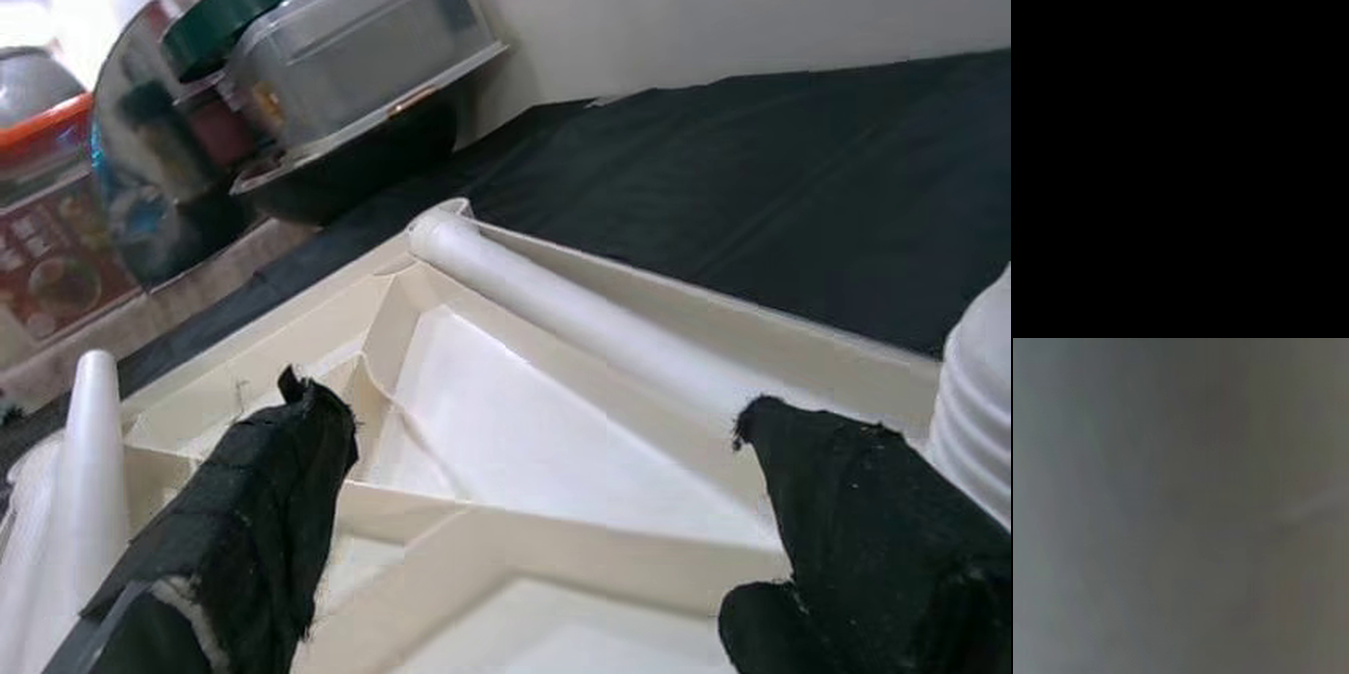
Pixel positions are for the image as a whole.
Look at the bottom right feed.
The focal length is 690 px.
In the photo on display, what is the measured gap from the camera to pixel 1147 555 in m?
0.045

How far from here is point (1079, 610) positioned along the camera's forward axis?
0.046m

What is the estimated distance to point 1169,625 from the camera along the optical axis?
4.7 cm

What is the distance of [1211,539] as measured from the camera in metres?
0.045

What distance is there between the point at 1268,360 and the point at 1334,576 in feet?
0.051

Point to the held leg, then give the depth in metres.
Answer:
(1209,536), 0.045 metres

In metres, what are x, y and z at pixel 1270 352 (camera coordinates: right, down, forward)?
(0.005, -0.009, 0.041)

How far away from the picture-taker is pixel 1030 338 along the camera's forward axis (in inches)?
1.60

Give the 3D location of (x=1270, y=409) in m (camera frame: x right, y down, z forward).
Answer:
(0.006, -0.006, 0.042)

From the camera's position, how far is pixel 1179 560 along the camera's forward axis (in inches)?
1.77

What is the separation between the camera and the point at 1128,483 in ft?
0.142

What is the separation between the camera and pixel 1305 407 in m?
0.043
